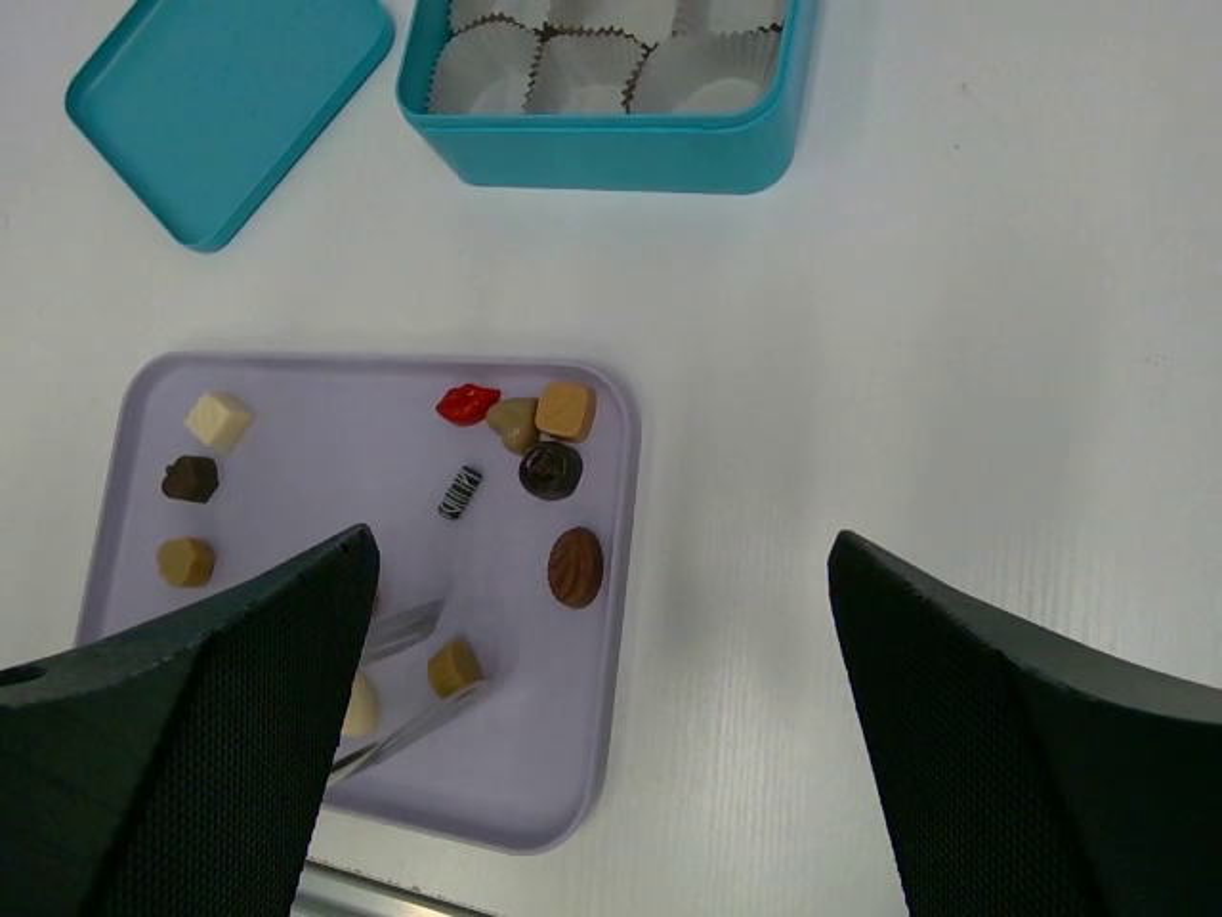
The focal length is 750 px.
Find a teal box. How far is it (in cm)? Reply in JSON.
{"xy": [592, 149], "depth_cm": 33.7}
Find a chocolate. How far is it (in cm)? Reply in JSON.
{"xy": [575, 566], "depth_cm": 33.2}
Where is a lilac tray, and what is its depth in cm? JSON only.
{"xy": [325, 469], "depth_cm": 39.2}
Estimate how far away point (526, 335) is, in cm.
37.4
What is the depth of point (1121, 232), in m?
0.303
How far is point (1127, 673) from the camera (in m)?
0.081
